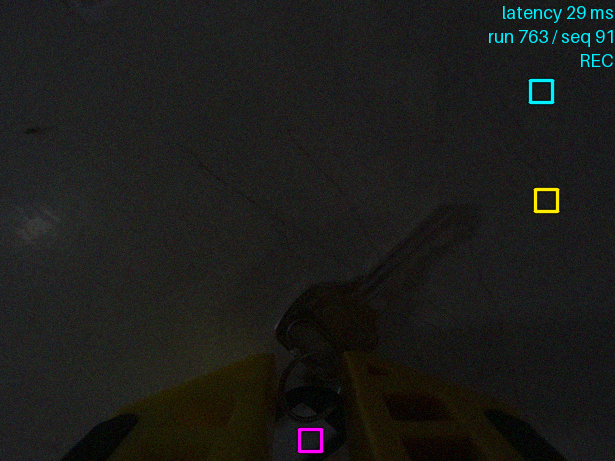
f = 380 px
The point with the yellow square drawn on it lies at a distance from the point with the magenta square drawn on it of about 9 centimeters.
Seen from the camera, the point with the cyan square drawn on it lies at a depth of 9 centimeters.
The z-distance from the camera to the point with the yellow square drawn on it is 9 centimeters.
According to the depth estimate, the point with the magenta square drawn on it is 10 centimeters from the camera.
